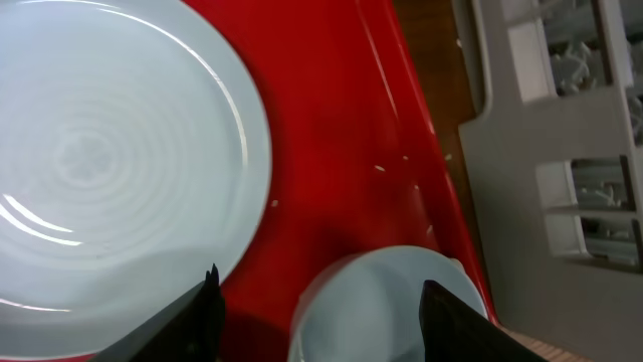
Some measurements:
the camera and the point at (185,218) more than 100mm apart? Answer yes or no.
yes
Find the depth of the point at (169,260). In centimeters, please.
17.9cm
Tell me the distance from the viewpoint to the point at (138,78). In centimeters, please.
17.5cm
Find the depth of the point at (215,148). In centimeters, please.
18.7cm
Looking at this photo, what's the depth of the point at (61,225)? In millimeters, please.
165mm
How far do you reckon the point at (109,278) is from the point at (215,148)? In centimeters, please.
8.8cm
